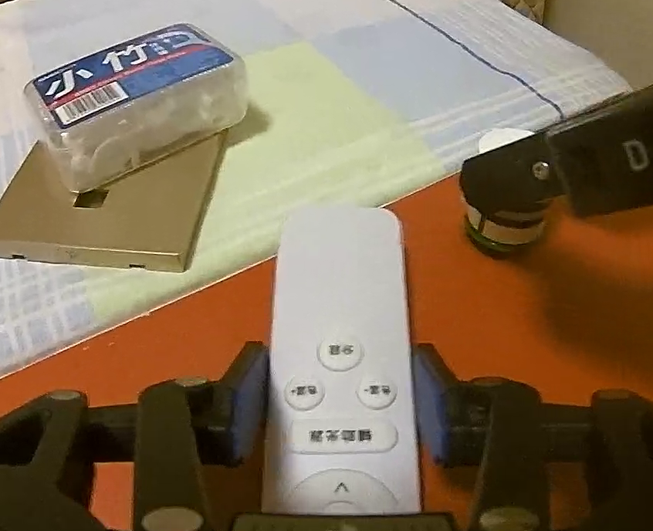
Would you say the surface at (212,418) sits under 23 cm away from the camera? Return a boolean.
true
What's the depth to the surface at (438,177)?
0.228 m from the camera.
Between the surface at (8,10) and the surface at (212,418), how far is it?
About 0.385 m apart.
